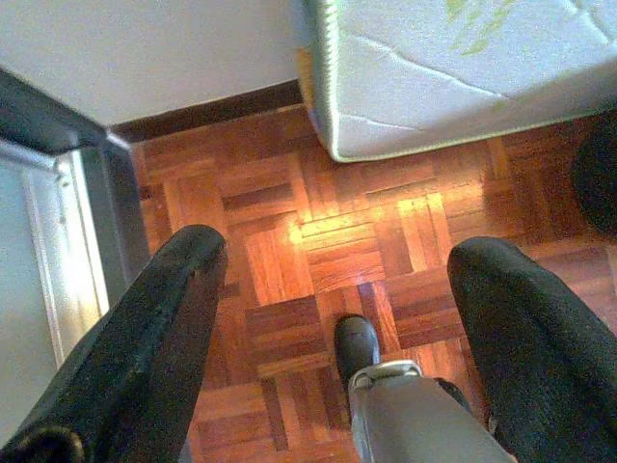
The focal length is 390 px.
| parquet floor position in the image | (318,242) |
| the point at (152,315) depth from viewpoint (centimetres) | 6.5 |
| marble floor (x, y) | Not in frame. |
